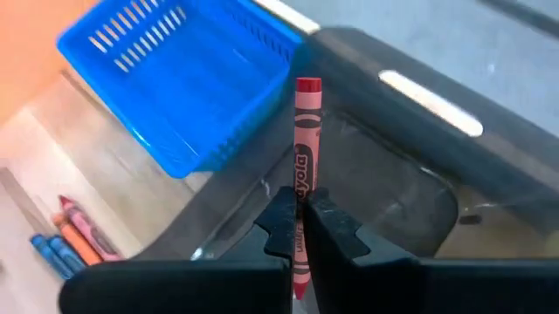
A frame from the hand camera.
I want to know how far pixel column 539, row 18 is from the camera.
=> about 8.4 in
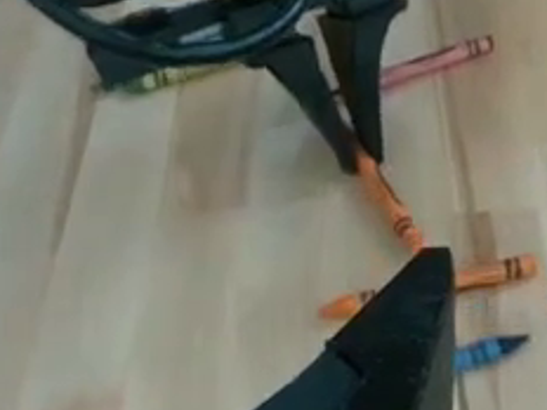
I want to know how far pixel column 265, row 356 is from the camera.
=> about 12.5 in
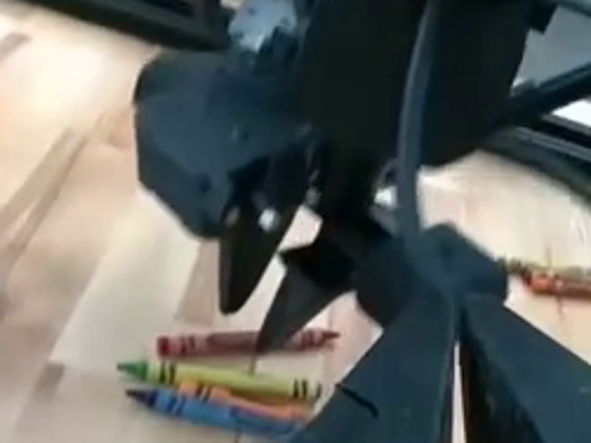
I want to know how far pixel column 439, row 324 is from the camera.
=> about 3.6 in
